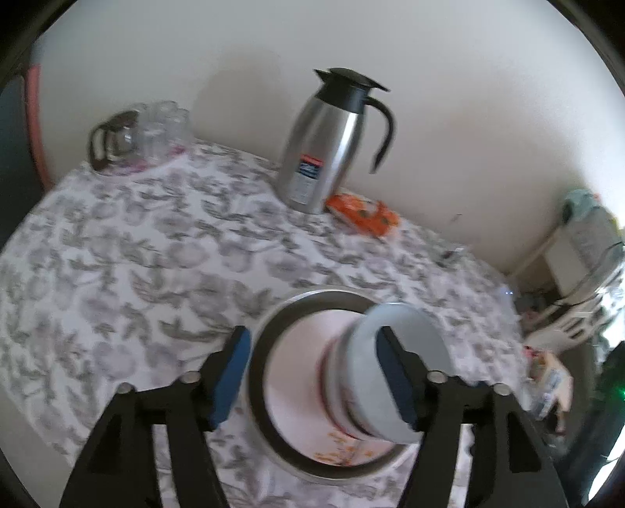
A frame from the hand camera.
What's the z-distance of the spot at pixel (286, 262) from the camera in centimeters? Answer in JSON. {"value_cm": 36.9}
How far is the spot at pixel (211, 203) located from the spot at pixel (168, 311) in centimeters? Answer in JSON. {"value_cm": 21.6}
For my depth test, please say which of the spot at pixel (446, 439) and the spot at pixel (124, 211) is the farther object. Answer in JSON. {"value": "spot at pixel (124, 211)"}
